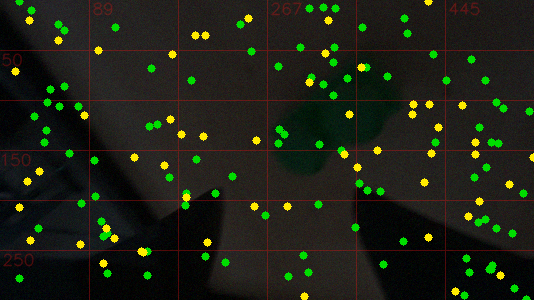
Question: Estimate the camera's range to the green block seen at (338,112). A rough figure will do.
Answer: About 11 cm

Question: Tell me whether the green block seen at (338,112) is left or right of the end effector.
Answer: Right

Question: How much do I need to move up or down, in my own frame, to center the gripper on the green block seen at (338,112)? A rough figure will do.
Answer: Up 3 cm

